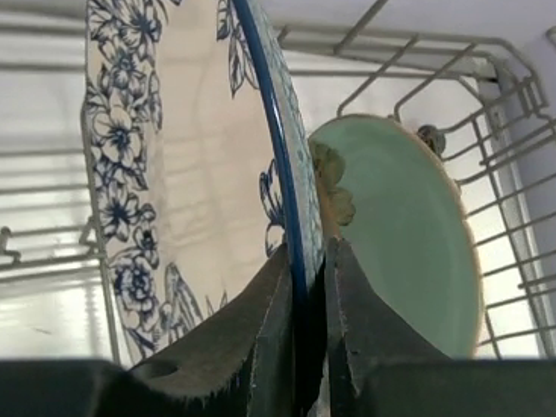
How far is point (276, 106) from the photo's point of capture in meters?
0.127

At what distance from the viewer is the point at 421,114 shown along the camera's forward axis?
616mm

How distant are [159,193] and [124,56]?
0.186ft

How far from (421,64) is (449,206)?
0.375m

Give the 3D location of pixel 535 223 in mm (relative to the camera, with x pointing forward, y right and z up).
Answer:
(655, 292, -17)

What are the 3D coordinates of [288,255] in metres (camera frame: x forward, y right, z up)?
(0.130, 0.003, -0.010)

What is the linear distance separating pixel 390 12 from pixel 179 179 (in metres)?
0.431

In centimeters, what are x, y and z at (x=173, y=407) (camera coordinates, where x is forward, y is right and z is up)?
(4.2, -0.7, -1.3)

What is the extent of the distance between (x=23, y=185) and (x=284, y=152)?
35.6 centimetres

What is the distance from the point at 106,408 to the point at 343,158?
14.41 inches

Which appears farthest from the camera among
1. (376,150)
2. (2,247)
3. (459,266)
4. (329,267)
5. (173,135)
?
(2,247)

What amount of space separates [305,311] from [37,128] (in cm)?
40.1

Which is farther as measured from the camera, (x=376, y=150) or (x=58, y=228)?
(x=58, y=228)

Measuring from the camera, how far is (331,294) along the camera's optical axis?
0.107 meters

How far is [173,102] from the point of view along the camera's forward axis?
0.737ft

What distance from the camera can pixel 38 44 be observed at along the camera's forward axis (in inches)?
18.51

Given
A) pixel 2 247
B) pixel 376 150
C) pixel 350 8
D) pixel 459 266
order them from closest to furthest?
pixel 459 266 < pixel 376 150 < pixel 2 247 < pixel 350 8

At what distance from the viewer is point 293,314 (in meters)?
0.098

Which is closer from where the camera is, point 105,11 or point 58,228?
point 105,11

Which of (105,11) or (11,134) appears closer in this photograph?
(105,11)

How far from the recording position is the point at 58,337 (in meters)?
0.416

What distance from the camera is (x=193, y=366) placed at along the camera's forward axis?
0.253 feet

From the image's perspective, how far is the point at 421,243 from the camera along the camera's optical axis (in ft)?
1.090
